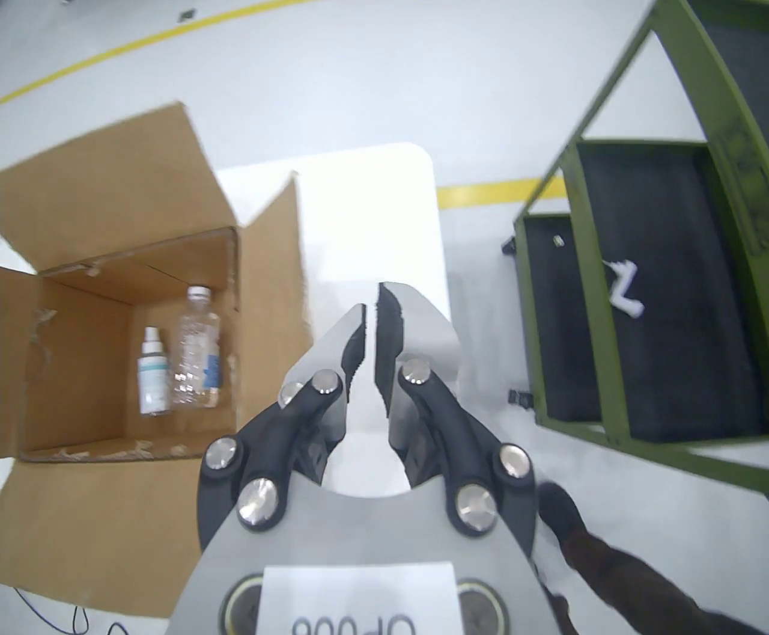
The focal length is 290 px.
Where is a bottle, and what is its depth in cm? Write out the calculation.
Pixel: (196, 373)
Edge pixels: (195, 406), (200, 286)
Span in pixels = √((200 - 195)² + (406 - 286)²) = 120 px
True span ≈ 17.8 cm
Distance = focal length · true span / span in pixels = 290 · 17.8 / 120 = 43.0 cm
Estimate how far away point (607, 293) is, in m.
0.538
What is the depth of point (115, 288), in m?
0.425
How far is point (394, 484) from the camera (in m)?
0.381
